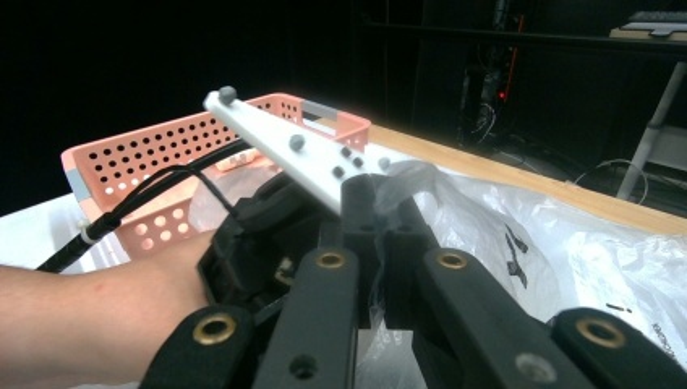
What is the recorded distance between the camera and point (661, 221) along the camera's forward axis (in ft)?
1.254

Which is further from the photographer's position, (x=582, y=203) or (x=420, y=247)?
(x=582, y=203)

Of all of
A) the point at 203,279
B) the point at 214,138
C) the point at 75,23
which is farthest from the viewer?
the point at 75,23

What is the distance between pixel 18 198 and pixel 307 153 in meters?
1.072

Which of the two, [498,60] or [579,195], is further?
[498,60]

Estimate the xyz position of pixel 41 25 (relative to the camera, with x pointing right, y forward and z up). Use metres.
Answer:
(-0.686, 0.797, 0.385)

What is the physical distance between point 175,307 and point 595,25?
1.919 m

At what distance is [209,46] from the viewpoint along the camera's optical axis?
3.614ft

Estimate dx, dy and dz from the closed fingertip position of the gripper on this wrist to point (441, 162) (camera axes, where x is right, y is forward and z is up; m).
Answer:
(0.137, 0.410, 0.053)

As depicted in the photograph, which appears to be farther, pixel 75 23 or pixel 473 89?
pixel 473 89

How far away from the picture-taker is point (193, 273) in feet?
0.519

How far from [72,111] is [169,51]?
0.303m

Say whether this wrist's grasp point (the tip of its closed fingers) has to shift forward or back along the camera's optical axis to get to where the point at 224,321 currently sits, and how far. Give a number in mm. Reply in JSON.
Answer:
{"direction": "back", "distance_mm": 53}

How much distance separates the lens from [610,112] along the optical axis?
143.9cm

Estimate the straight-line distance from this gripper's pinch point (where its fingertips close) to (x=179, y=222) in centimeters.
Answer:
23.6

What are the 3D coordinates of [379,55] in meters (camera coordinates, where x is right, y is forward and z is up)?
(0.149, 1.411, 0.555)

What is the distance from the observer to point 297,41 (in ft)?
4.533

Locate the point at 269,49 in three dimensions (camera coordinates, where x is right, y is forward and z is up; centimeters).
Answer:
(-26.4, 127.0, 52.4)

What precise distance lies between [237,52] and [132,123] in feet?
1.350

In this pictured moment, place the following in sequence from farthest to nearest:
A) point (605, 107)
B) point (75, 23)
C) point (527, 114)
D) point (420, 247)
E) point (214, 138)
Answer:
point (527, 114)
point (605, 107)
point (75, 23)
point (214, 138)
point (420, 247)

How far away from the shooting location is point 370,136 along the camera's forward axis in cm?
61.6

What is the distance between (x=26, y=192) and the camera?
0.872m

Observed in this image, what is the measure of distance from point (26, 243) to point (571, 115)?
189.3 cm

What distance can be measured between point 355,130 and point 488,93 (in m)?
1.706

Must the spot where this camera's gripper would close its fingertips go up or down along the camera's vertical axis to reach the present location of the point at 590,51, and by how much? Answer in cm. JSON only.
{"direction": "up", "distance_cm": 35.6}

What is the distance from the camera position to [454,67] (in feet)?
5.093

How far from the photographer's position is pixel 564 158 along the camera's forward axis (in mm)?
1670
